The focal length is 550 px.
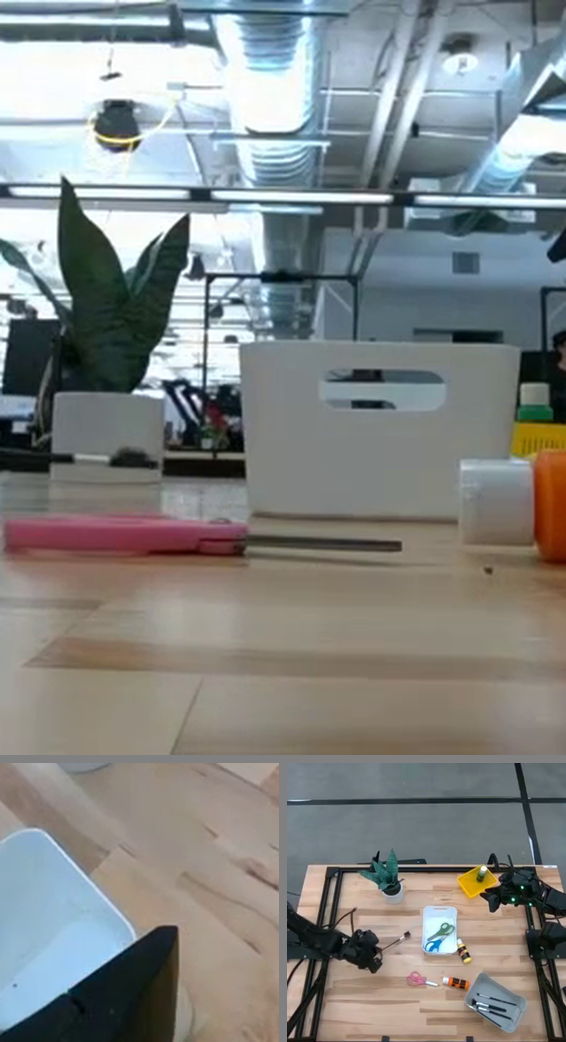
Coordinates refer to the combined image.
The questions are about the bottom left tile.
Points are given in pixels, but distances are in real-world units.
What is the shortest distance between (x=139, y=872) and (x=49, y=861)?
2.73 inches

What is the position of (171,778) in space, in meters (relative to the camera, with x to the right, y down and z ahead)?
(0.025, -0.094, 0.413)

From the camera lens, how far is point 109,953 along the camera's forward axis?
35.5cm

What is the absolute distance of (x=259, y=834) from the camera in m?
0.347

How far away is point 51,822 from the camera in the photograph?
45.6 cm

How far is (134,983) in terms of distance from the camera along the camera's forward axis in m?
0.081

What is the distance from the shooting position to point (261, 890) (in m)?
0.326

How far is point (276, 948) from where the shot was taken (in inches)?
11.92

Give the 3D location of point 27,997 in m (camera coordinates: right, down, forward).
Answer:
(-0.069, 0.059, 0.368)

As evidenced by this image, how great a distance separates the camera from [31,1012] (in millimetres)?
362

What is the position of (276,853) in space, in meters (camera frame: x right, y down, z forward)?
(0.085, -0.030, 0.333)

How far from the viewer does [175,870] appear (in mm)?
366

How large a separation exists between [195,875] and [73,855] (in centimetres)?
11.0

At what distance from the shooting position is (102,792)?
0.444 metres
